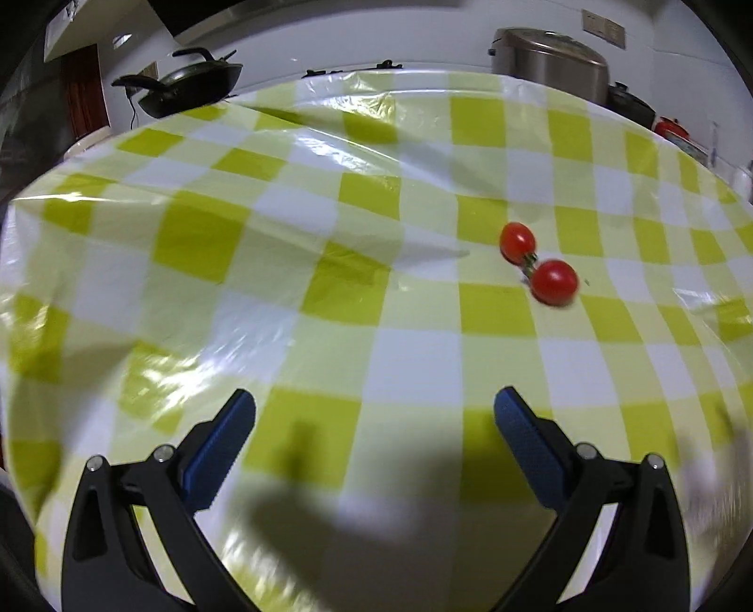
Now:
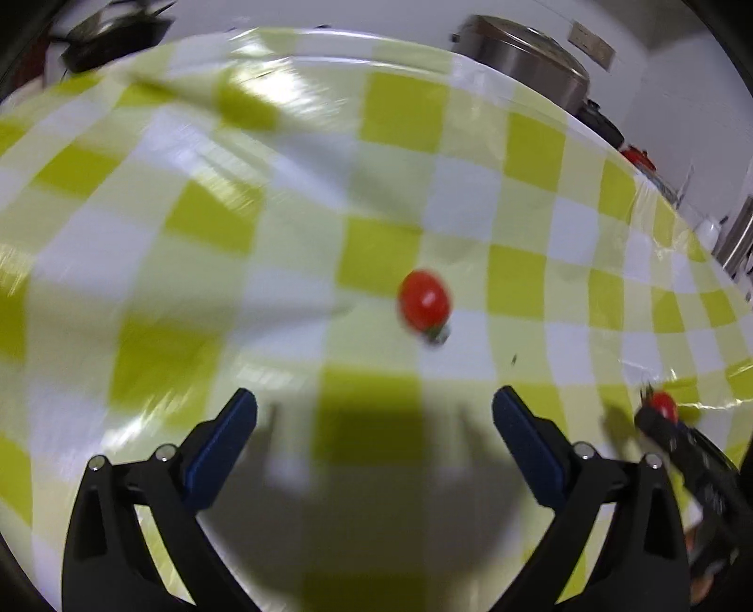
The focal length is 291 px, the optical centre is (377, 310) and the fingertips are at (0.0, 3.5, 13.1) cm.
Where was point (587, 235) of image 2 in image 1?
[624, 192]
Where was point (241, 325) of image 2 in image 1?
[400, 259]
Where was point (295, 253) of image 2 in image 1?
[428, 218]
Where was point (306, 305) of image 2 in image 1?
[441, 247]
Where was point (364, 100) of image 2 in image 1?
[449, 117]
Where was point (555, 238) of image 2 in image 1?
[600, 197]
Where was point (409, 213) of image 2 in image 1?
[496, 190]
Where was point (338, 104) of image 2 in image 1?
[432, 121]
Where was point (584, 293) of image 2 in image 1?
[632, 236]
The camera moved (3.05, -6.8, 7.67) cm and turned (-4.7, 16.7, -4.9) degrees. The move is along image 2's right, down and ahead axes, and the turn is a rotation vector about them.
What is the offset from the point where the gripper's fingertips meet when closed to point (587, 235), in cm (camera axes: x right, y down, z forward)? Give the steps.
Match in image 1: (624, 192)
Lens distortion: too large to triangulate
Estimated depth: about 20.8 cm
Right of the camera: about 19.2 cm
Down from the camera: about -6.9 cm
From the fingertips = (right, down, depth) - fingertips = (19.2, -6.9, 20.8) - (0.0, 3.5, 13.1) = (19.2, -10.4, 7.7) cm
Between the fingers? no
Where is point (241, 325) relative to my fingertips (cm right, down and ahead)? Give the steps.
Match in image 1: (400, 259)
Lens distortion: small
With the camera's turn undone = (400, 259) rotated by (4.7, -16.7, 4.9) degrees = (319, 231)
Parallax in y = 231 - 325 = -94 px
Pixels from centre = 231 - 310 = -79 px
Depth = (focal length * move down - pixels from centre * move ahead) / parallax = (291 * (-6.8) - (-79) * 7.67) / (-94) = (-1978.8 - (-605.93)) / (-94) = -1372.87 / (-94) = 14.6 cm
Right of the camera: about -7.4 cm
Down from the camera: about 0.8 cm
From the fingertips = (right, down, depth) - fingertips = (-7.4, 0.8, 14.6) - (0.0, 3.5, 13.1) = (-7.4, -2.7, 1.5) cm
Between the fingers? no
